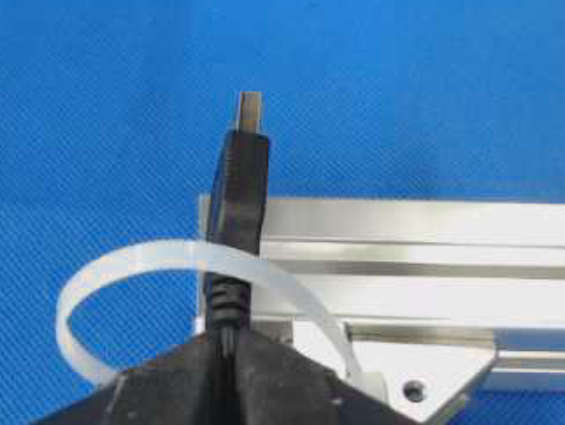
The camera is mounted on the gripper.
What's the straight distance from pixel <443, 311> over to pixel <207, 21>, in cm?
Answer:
11.7 cm.
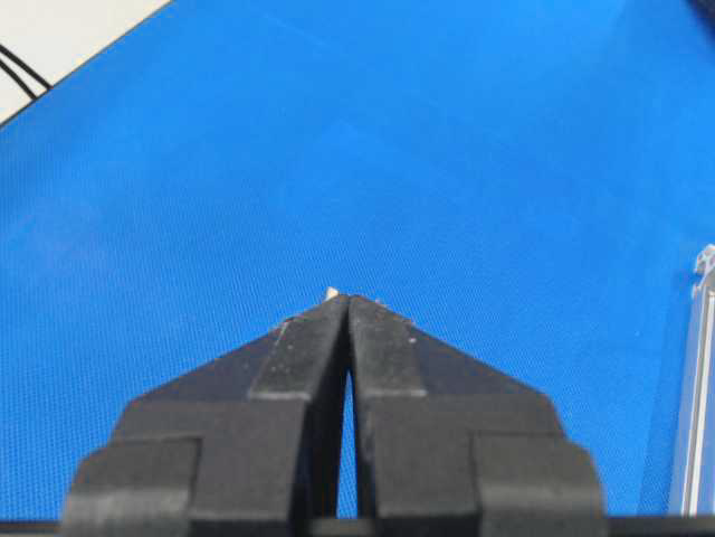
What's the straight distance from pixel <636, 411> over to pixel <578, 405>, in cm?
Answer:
2.4 cm.
